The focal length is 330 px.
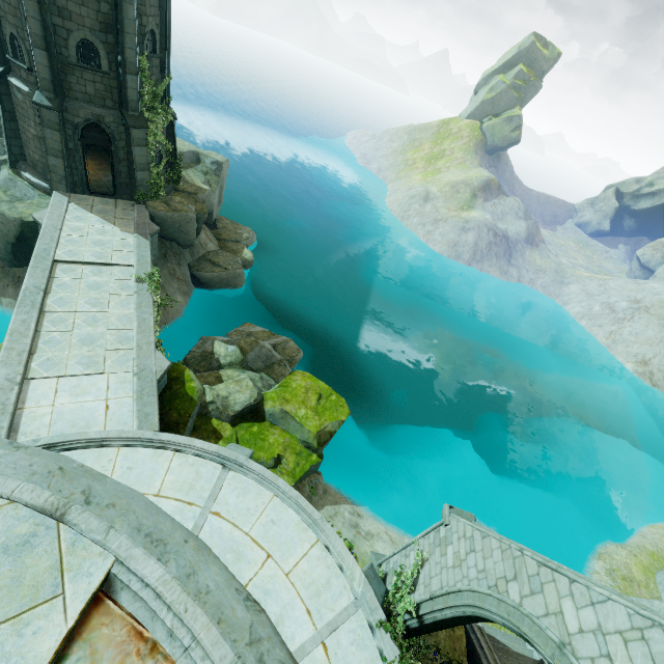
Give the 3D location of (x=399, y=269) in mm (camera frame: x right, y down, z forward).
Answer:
(8283, -7651, 40469)

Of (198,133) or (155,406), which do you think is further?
(198,133)

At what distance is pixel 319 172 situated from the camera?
60531 millimetres

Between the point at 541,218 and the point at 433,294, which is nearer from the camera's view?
the point at 433,294

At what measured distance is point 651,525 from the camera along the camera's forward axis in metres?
20.7

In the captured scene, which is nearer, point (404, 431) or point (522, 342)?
point (404, 431)

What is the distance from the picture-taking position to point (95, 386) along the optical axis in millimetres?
10578

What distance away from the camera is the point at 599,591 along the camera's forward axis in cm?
498

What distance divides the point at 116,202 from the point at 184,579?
2122cm

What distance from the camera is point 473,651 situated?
11297mm

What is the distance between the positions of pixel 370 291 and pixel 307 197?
25.2m

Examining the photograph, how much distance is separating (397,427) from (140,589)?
23251 mm

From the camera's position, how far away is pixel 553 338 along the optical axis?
133 feet

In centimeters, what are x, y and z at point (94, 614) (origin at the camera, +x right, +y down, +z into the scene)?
(-114, 136, 160)

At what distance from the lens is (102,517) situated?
181 centimetres

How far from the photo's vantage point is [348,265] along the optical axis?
4244 cm

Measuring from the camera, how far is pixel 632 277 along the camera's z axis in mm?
50156

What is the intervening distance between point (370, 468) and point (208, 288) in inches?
618

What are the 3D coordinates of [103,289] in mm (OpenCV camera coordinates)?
(-9275, -1704, 13461)

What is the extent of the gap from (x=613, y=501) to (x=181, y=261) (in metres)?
32.8

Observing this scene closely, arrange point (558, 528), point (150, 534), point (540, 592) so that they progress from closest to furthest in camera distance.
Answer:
point (150, 534), point (540, 592), point (558, 528)

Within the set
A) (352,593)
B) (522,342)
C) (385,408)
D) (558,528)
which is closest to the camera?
(352,593)

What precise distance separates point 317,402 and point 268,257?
27506 mm
